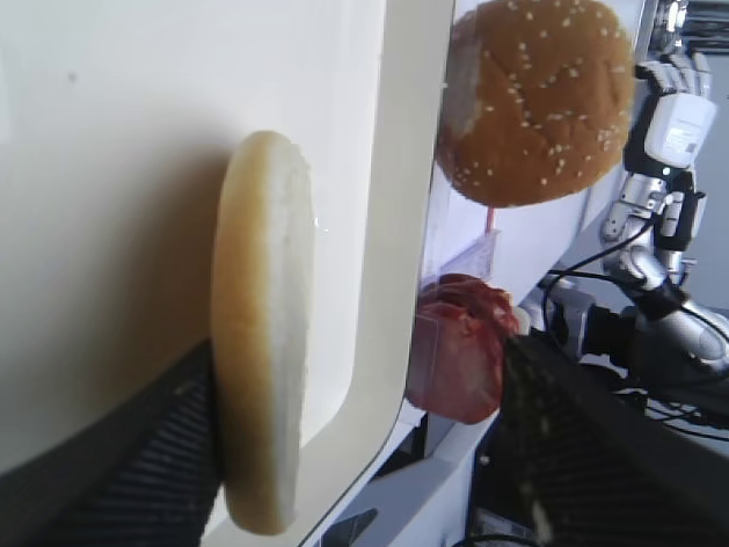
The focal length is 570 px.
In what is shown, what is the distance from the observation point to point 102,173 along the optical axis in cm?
12.8

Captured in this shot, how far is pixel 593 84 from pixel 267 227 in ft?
0.52

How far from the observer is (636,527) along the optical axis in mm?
68

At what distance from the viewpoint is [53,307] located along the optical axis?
0.13 metres

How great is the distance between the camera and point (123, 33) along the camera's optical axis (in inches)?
4.83

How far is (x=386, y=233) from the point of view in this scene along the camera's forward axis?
0.802 ft

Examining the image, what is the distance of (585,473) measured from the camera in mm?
82

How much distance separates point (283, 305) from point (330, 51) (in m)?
0.11

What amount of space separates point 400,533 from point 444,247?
216 mm

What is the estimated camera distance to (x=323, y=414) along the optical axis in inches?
10.11

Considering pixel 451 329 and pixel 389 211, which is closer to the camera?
pixel 389 211

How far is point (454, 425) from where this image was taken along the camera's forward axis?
45.3 cm

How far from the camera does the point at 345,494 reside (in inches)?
9.33

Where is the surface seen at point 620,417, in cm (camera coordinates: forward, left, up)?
(8.4, -3.7, -2.1)

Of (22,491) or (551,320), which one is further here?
(551,320)

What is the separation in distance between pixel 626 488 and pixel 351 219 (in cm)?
17.4

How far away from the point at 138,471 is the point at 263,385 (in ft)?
0.12

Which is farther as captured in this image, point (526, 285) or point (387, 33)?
point (526, 285)

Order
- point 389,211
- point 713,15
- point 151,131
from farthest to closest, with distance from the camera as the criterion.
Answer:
point 713,15 → point 389,211 → point 151,131

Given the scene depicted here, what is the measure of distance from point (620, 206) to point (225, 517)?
0.73 m

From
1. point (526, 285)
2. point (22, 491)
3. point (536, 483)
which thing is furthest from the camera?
point (526, 285)

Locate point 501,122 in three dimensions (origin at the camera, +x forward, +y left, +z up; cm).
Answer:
(22.3, -5.4, 6.0)

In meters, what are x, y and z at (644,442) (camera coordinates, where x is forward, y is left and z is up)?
(0.077, -0.037, -0.022)
